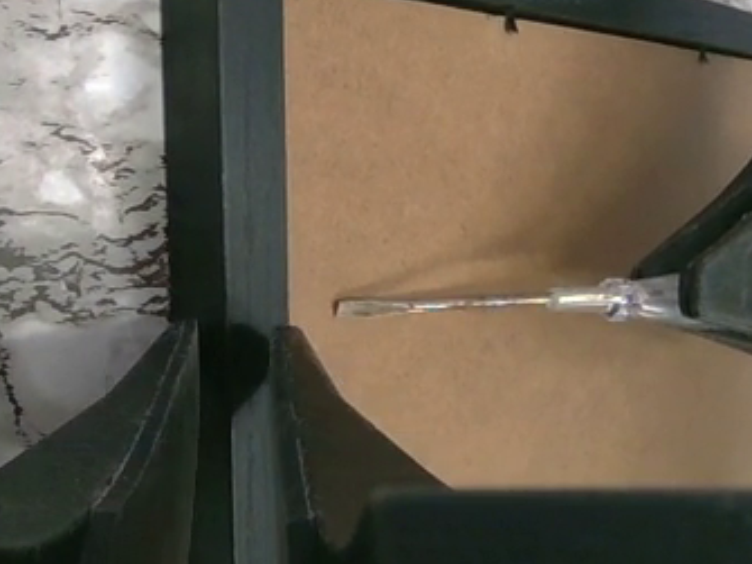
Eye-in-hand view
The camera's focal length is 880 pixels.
[request] The brown backing board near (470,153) sits on which side of the fingers, left or right?
[reply] Hmm, right.
